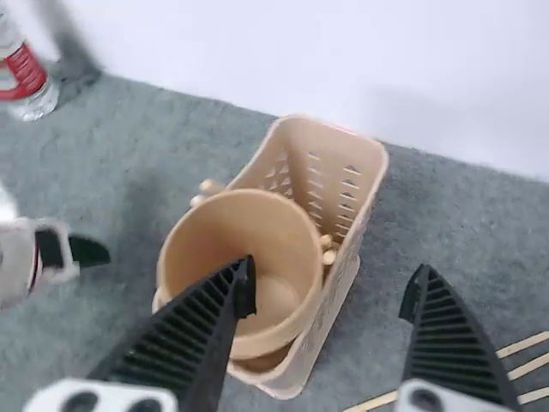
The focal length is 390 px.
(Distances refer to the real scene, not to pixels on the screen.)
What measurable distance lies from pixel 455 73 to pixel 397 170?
10.5 cm

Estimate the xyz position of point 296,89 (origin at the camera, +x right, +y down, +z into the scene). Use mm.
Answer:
(30, -127, 444)

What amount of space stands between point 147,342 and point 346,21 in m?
0.34

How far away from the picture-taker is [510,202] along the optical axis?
372 millimetres

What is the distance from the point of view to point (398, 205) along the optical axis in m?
0.39

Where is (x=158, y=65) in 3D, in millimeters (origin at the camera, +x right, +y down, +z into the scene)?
(-145, -177, 509)

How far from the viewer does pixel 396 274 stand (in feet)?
1.15

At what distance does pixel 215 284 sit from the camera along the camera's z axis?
116mm

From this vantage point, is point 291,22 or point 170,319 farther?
point 291,22

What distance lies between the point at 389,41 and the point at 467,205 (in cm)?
17.0

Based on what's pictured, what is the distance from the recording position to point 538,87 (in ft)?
1.10

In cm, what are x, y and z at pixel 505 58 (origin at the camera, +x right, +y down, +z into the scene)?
(19.7, -11.9, 32.7)

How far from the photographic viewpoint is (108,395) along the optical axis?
0.237 ft

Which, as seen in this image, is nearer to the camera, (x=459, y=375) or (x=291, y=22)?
(x=459, y=375)

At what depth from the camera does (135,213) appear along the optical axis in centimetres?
43.2

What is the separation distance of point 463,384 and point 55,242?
0.31 metres

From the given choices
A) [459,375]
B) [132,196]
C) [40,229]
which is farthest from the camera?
[132,196]

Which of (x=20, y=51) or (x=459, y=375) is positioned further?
(x=20, y=51)

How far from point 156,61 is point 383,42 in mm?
290

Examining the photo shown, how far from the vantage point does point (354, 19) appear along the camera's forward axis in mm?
345

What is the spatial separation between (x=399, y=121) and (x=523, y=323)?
8.79 inches

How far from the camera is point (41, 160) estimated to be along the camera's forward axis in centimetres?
49.4

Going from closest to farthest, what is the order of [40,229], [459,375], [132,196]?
[459,375]
[40,229]
[132,196]
